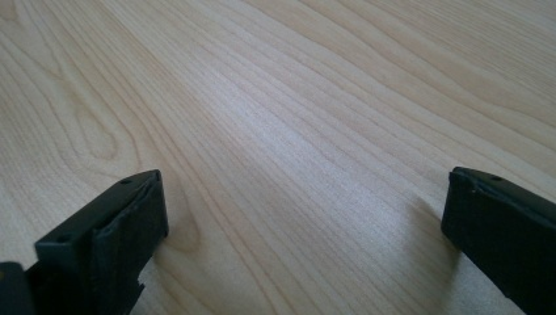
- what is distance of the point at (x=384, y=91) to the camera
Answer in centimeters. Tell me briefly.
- Estimated at 12.2 cm.
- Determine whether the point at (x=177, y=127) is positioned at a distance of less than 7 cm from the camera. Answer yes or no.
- No.
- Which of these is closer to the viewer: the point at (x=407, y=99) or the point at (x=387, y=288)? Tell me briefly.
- The point at (x=387, y=288) is closest.
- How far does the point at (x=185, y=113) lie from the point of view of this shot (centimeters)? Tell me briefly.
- 11.7 cm.
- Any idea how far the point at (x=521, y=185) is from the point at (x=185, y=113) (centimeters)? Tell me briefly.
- Close to 13.0 cm.
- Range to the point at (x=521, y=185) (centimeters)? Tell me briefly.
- That's 10.2 cm.
